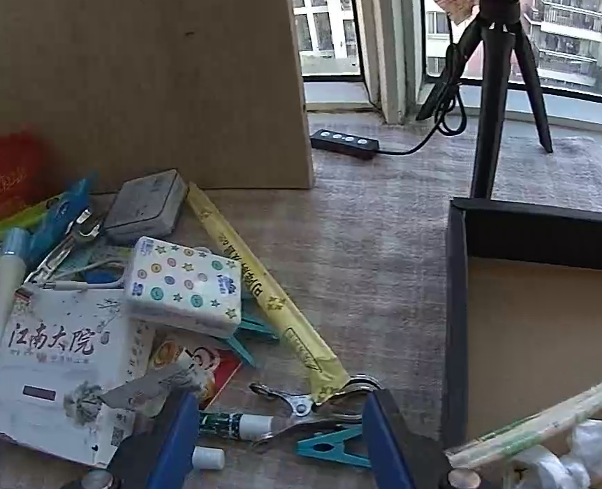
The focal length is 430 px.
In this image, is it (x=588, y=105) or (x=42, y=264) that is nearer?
(x=42, y=264)

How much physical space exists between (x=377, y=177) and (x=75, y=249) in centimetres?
28.3

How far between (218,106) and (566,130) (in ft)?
1.186

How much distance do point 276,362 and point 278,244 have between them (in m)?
0.104

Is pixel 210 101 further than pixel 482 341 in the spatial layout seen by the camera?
Yes

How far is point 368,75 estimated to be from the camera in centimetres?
43.2

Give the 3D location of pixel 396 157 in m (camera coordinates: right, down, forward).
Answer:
(0.090, -0.083, 0.397)

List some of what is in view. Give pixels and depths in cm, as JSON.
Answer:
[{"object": "small green tube", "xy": [233, 425], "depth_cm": 23.1}, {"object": "black tray", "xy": [457, 310], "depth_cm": 22.6}, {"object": "cardboard panel", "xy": [111, 10], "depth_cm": 30.8}, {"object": "long wrapped stick", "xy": [565, 415], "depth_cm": 18.1}, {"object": "teal clip", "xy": [331, 443], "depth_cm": 21.7}]

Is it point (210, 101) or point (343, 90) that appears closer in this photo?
point (210, 101)

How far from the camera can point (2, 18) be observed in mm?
318

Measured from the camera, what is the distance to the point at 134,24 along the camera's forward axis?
1.029 feet

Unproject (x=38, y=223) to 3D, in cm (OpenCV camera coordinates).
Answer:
(-26.3, -2.7, 37.6)

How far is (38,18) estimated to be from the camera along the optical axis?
317mm

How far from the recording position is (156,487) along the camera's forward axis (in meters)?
0.072

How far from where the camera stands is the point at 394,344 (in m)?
0.268

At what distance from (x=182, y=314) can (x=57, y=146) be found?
291mm

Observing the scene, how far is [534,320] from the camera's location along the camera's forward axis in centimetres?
25.9

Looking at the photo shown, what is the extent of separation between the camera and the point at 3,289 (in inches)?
11.19
